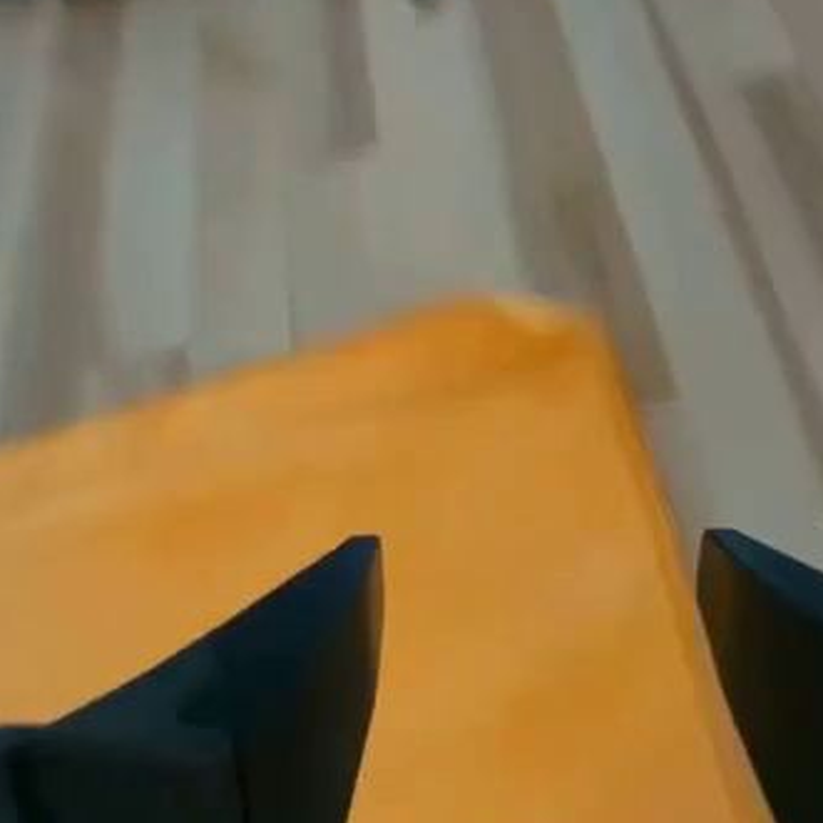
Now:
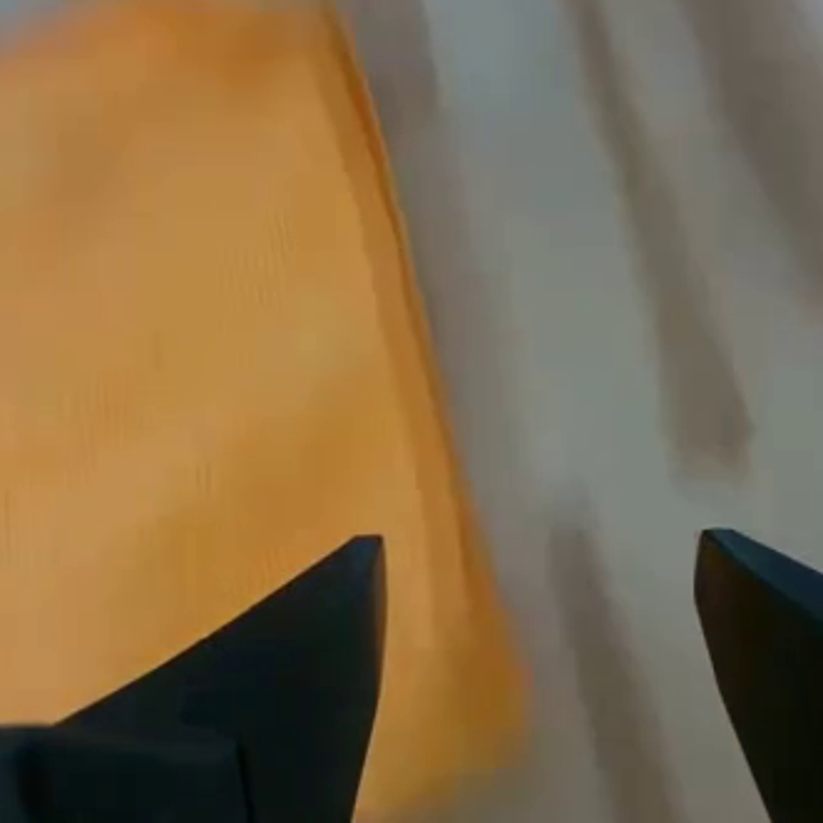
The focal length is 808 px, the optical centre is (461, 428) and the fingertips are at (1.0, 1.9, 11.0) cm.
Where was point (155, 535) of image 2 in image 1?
[491, 727]
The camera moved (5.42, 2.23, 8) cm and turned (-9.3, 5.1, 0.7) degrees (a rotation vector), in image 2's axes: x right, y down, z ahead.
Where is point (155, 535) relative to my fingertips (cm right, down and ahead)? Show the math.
Same point in image 1: (491, 727)
Lens distortion: small
Without the rotation = (491, 727) rotated by (9.3, -5.1, -0.7) degrees = (422, 585)
Shift in x = 422 - 155 = 267 px
Pixels from centre = 422 - 461 = -39 px
Depth = (focal length * move right - pixels from centre * move ahead) / shift = (808 * 5.42 - (-39) * 8) / 267 = (4379.36 - (-312)) / 267 = 4691.36 / 267 = 17.6 cm
Right of the camera = (x - centre x) * depth / focal length = (155 - 461) * 17.6 / 808 = -6.7 cm
Down from the camera = (y - centre y) * depth / focal length = (535 - 428) * 17.6 / 808 = 2.3 cm
Offset = (right, down, depth) - fingertips = (-6.7, 2.3, 17.6) - (1.0, 1.9, 11.0) = (-7.7, 0.4, 6.6) cm
Between the fingers? no
